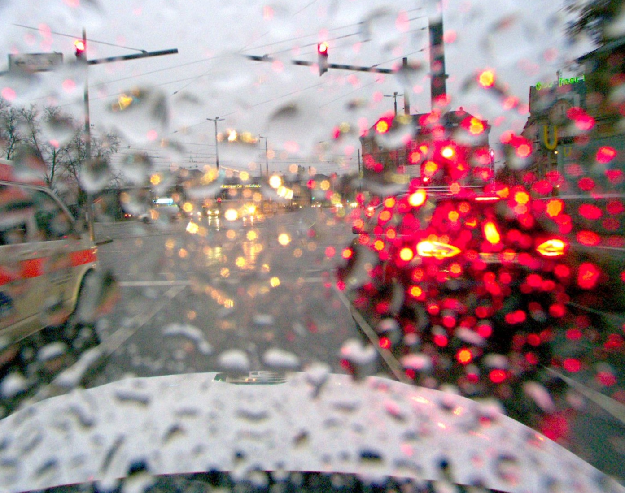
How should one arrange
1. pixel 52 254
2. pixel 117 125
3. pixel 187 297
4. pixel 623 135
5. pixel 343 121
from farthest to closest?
1. pixel 623 135
2. pixel 343 121
3. pixel 117 125
4. pixel 187 297
5. pixel 52 254

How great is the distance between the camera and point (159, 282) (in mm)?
8740

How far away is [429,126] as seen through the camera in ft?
44.2

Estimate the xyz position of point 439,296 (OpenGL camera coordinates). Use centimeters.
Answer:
(140, -55, -539)

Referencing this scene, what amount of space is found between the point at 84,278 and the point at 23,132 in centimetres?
904

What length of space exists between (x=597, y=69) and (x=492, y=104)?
728 centimetres

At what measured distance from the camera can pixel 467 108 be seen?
13132 mm

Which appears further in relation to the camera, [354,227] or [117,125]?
[117,125]

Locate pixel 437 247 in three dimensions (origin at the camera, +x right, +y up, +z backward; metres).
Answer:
(1.40, 0.00, -5.39)

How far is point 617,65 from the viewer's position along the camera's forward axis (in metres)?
5.67

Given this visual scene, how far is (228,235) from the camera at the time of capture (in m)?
59.7

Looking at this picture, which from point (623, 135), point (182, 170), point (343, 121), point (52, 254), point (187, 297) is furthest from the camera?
point (182, 170)

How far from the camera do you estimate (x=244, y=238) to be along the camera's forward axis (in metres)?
60.0

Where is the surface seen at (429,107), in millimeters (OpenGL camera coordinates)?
(3346, 4113, -13328)

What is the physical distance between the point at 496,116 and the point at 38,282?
12.5 m

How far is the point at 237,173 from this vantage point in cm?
5915

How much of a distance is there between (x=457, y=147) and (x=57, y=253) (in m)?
11.7

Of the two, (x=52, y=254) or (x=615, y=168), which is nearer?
(x=52, y=254)

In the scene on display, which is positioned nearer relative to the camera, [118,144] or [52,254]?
[52,254]

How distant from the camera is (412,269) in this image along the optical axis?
17.8 feet

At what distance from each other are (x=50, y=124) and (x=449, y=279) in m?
11.6

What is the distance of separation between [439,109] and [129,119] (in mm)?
9281

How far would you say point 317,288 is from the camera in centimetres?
843
